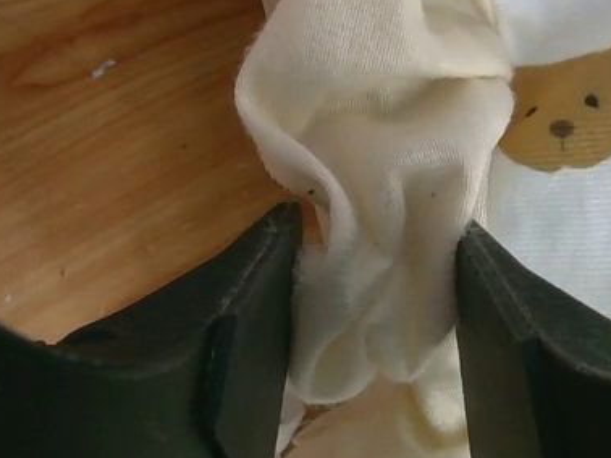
**Give me the fingertip distance to the bear-print quilt near [581, 25].**
Measured at the fingertips, my distance to the bear-print quilt near [581, 25] is 2.6 inches.

